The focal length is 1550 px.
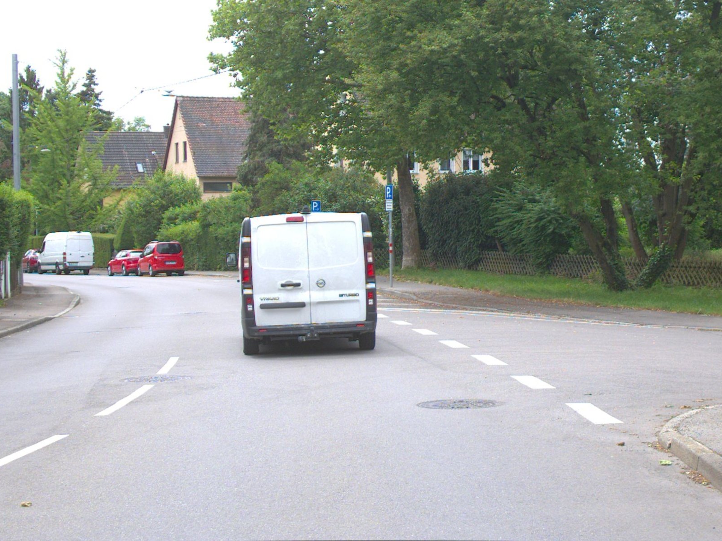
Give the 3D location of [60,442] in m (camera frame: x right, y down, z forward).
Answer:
(-2.37, 1.35, 12.20)

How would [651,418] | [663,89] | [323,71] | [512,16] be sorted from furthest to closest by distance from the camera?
[323,71] → [663,89] → [512,16] → [651,418]

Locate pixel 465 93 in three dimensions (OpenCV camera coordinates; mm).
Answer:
(2477, -4134, 36440)

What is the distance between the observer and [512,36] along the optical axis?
1326 inches

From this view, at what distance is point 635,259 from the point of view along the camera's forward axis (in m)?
44.9

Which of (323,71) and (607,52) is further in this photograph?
(323,71)

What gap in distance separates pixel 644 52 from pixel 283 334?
20746 mm

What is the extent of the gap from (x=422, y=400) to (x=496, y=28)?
20251mm

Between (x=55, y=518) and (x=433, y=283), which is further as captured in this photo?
(x=433, y=283)

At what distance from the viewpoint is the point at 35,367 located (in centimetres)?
2111

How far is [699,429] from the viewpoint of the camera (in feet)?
40.5

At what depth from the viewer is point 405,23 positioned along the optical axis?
36748mm

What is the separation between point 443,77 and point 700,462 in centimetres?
2614

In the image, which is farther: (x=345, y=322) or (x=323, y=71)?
(x=323, y=71)

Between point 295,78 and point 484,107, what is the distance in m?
16.8

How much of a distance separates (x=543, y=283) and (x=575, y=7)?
367 inches

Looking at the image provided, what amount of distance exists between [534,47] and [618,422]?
73.8 feet

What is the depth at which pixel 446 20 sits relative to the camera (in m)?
36.8

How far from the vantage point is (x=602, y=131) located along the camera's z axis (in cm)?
3527

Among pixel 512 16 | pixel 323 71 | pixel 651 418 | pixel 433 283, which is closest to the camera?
pixel 651 418

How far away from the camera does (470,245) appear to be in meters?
54.1

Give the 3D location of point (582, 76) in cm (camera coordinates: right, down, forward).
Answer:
(496, -431, 3450)

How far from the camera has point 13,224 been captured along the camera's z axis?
41151 millimetres
